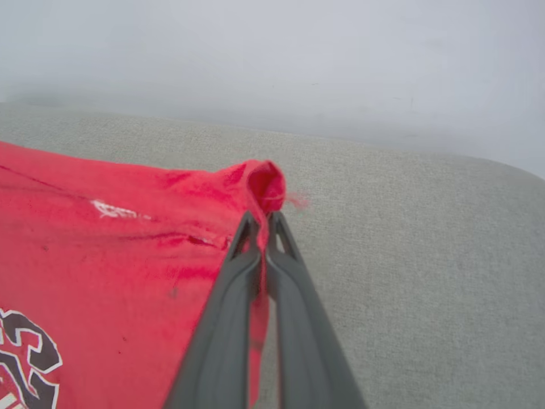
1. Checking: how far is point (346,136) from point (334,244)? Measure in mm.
337 millimetres.
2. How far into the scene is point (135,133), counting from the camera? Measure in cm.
39.6 centimetres.
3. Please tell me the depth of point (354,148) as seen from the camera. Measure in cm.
38.2 centimetres.
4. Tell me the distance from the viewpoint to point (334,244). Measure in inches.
11.6 inches.
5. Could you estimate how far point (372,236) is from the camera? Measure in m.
0.301 metres.
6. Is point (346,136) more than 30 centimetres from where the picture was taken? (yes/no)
Yes.
